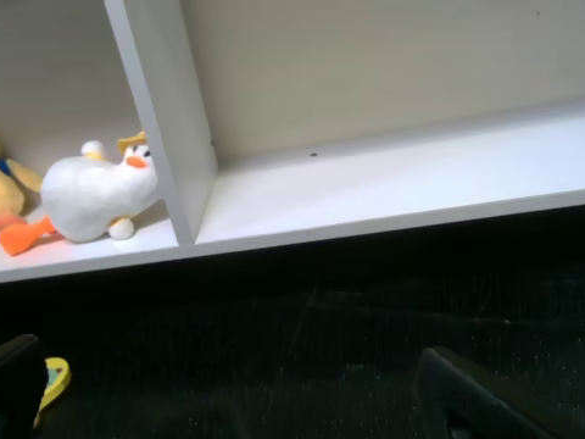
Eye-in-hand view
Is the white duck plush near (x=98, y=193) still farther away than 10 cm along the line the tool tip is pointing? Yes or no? Yes
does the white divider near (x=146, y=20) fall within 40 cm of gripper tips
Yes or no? Yes
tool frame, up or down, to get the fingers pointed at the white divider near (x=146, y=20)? up
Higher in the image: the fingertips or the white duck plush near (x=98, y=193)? The white duck plush near (x=98, y=193)
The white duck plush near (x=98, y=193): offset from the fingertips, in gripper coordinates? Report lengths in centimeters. 12.0 left; 6.2 down; 23.1 forward
